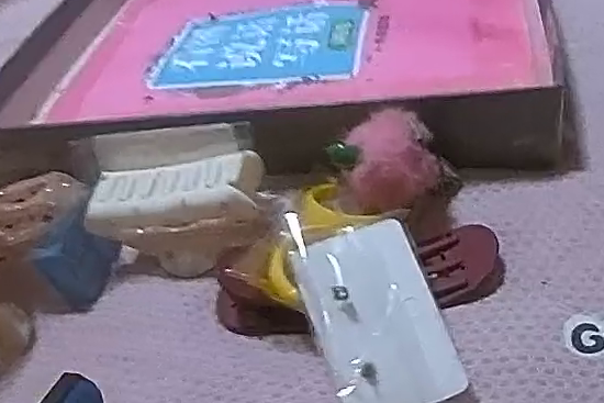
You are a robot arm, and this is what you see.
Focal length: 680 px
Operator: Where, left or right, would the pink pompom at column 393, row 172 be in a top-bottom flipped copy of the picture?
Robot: Right
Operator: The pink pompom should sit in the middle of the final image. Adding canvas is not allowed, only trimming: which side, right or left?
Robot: Left
